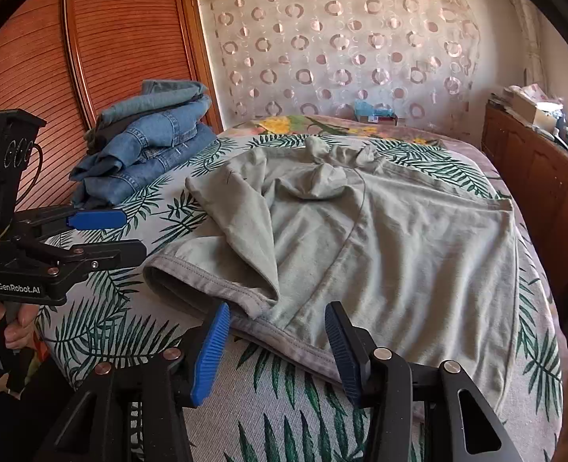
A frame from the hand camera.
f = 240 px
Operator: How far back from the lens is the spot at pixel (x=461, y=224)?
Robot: 0.19 meters, roughly.
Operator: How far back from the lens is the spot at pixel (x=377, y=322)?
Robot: 0.13 meters, roughly.
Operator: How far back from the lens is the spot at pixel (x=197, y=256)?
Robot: 0.16 meters, roughly.
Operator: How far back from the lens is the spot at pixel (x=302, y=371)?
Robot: 0.12 meters, roughly.
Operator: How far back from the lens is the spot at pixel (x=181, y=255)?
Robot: 0.15 meters, roughly.
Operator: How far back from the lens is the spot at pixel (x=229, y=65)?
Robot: 1.84 meters, roughly.
